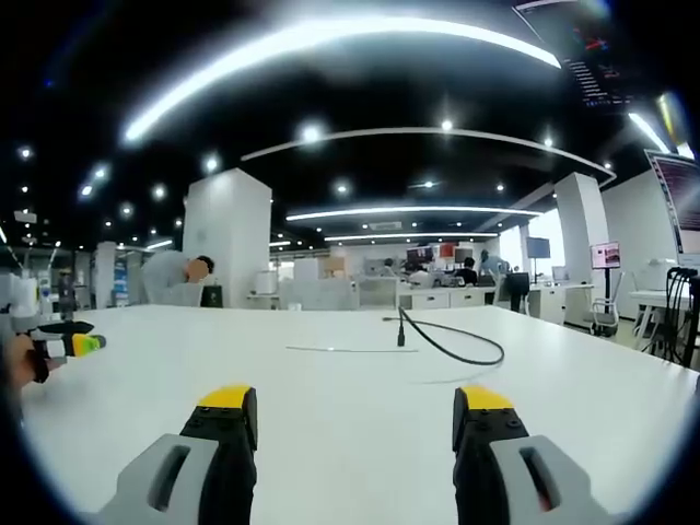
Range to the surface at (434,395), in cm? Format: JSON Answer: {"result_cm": 26.0}
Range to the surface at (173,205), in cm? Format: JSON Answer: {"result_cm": 380.8}
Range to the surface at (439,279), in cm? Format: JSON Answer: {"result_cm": 327.6}
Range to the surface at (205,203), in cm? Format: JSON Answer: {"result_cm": 268.5}
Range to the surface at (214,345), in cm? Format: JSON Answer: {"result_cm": 48.9}
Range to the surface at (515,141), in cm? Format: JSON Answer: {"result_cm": 208.8}
